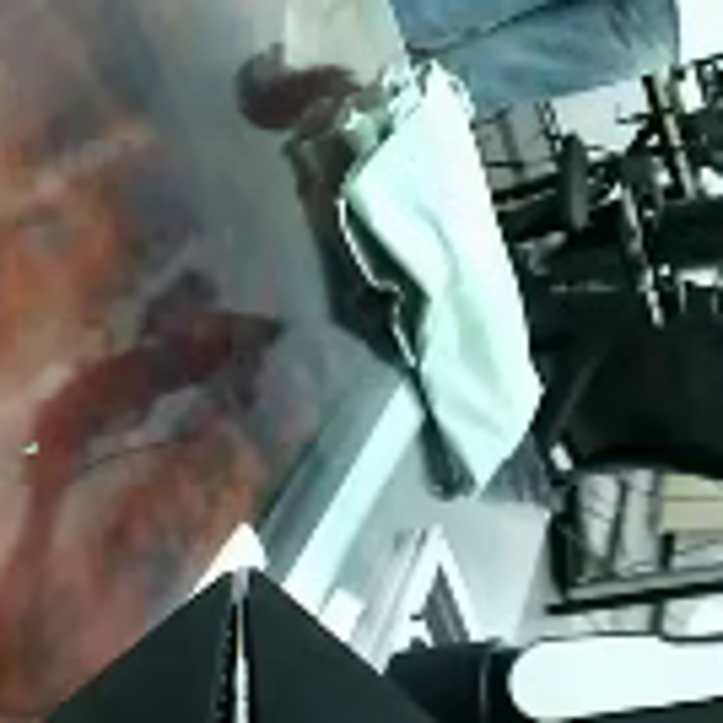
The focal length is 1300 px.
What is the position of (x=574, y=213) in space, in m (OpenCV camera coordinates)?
(0.356, -0.249, 2.239)

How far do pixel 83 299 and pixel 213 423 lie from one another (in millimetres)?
136

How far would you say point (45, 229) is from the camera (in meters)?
0.65

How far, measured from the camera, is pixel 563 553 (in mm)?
3743

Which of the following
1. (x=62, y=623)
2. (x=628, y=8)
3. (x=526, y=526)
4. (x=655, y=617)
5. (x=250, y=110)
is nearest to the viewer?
(x=62, y=623)

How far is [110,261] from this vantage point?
2.286 ft

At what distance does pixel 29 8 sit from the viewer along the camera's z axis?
2.159 feet

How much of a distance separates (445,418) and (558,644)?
0.30 meters

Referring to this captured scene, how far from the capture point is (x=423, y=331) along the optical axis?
1.05m

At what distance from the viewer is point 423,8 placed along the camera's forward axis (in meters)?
2.29

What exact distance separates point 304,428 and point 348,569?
0.10 metres

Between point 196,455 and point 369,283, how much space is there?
12.64 inches

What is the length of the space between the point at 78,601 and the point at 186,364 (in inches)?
7.18

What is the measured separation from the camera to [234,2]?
89.2 centimetres

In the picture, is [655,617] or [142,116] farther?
[655,617]

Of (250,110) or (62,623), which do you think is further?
(250,110)

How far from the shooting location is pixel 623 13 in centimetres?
228.9

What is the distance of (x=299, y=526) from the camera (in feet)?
2.76

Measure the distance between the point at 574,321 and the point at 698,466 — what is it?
34.9 cm

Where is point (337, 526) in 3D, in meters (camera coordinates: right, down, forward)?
(-0.016, 0.111, 0.875)

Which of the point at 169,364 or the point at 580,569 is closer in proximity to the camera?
the point at 169,364

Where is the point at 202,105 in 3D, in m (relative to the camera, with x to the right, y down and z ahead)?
(-0.101, -0.163, 0.825)

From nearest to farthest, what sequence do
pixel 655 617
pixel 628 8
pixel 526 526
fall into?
pixel 526 526, pixel 628 8, pixel 655 617
